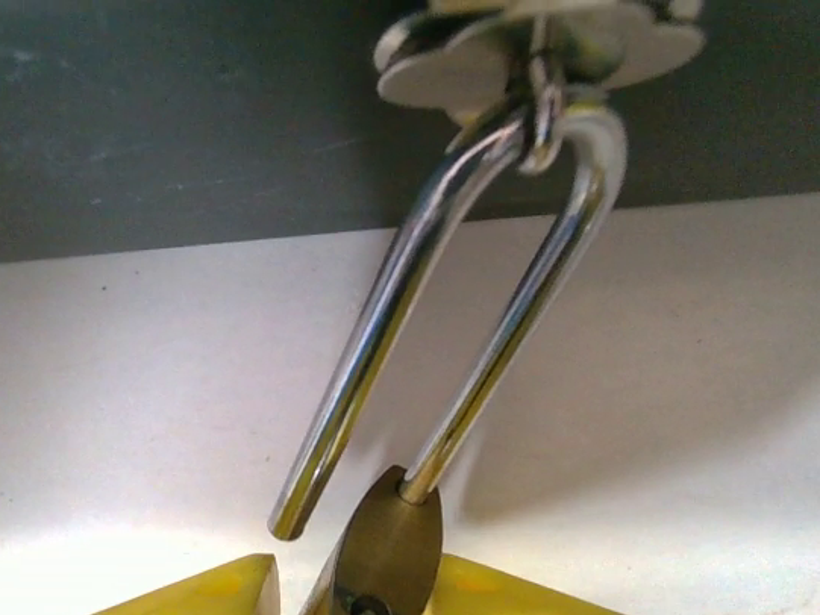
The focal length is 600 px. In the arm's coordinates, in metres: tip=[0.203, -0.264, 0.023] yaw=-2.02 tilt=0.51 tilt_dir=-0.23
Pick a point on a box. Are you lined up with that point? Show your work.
Box: pixel (153, 121)
Spot straight below the gripper: (345, 584)
Error right in the image ≈ -0.013 m
Error up in the image ≈ 0.057 m
Image right, in the arm's axes = (cos(yaw), sin(yaw)) = (cos(-2.02), sin(-2.02)) = (-0.434, -0.901)
Image up, in the arm's axes = (-sin(yaw), cos(yaw)) = (0.901, -0.434)
Move = error right × image right + error up × image up = -0.013 × (-0.434, -0.901) + 0.057 × (0.901, -0.434) = (0.057, -0.013) m
Goal = tip + move = (0.203, -0.264) + (0.057, -0.013) = (0.260, -0.277) m
Distance to move = √(0.057² + (-0.013)²) = 0.058 m
Lined up (within 0.02 m)? 0.058 ≥ 0.02, so no
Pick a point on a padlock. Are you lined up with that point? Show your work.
Padlock: pixel (387, 540)
Spot straight below the gripper: (345, 584)
Error right in the image ≈ 0.007 m
Error up in the image ≈ 0.011 m
Image right, in the arm's axes = (cos(yaw), sin(yaw)) = (cos(-2.02), sin(-2.02)) = (-0.434, -0.901)
Image up, in the arm's axes = (-sin(yaw), cos(yaw)) = (0.901, -0.434)
Move = error right × image right + error up × image up = 0.007 × (-0.434, -0.901) + 0.011 × (0.901, -0.434) = (0.007, -0.011) m
Goal = tip + move = (0.203, -0.264) + (0.007, -0.011) = (0.210, -0.275) m
Distance to move = √(0.007² + (-0.011)²) = 0.013 m
Lined up (within 0.02 m)? 0.013 < 0.02, so yes
